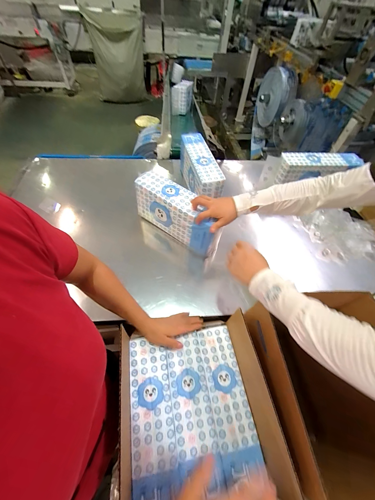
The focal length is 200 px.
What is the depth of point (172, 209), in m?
0.667
